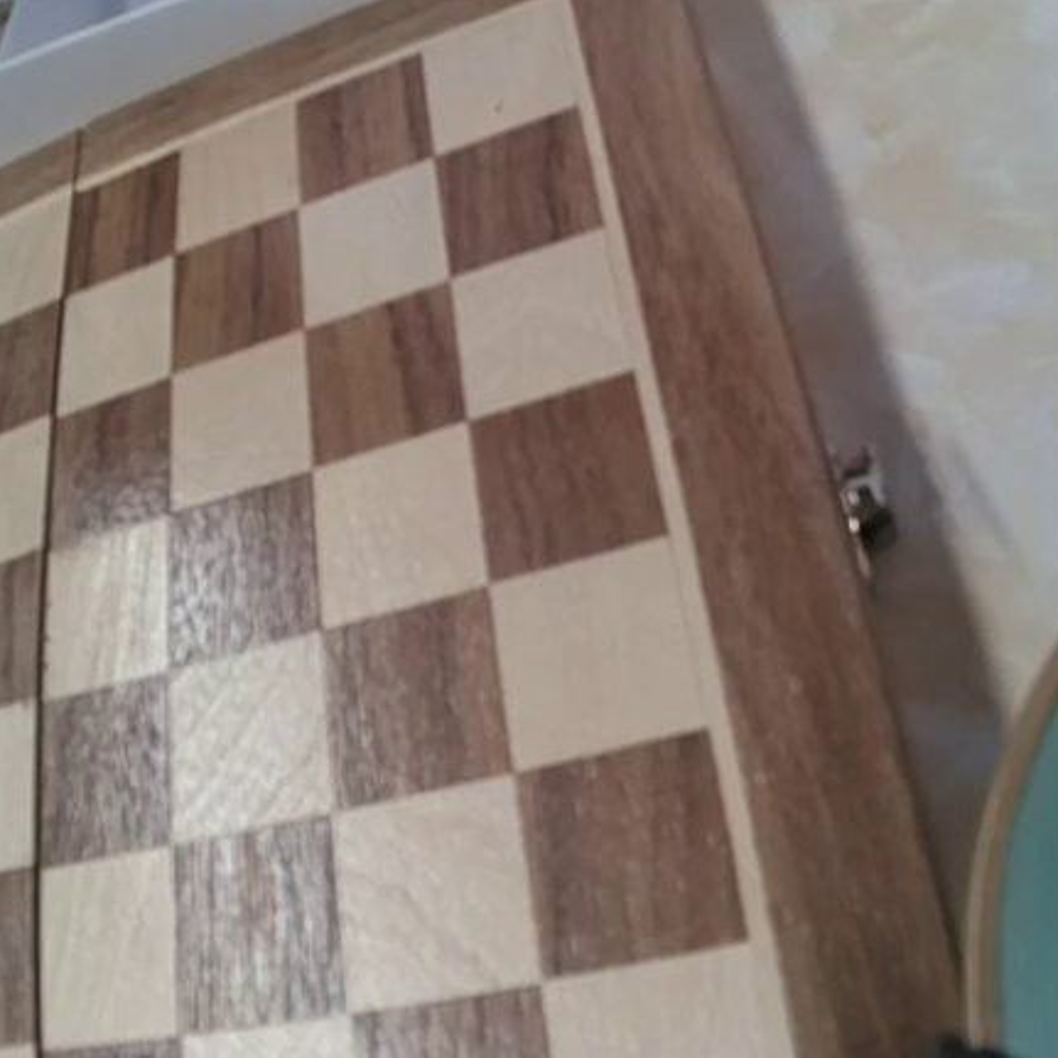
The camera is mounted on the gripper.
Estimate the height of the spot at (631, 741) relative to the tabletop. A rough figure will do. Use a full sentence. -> Relative to the tabletop, the height of the spot at (631, 741) is 24 millimetres.
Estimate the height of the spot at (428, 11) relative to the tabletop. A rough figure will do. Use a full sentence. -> Measured up from the tabletop, the spot at (428, 11) is at 25 millimetres.
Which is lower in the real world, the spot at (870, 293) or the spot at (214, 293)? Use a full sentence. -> The one that's lower is the spot at (870, 293).
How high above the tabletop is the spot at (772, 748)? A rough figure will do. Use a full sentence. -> Measured up from the tabletop, the spot at (772, 748) is at 24 millimetres.
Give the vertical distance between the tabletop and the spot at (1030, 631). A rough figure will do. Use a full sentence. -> Relative to the tabletop, the height of the spot at (1030, 631) is 0 millimetres.
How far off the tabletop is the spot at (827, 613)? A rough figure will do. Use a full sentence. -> The spot at (827, 613) is 24 millimetres above the tabletop.
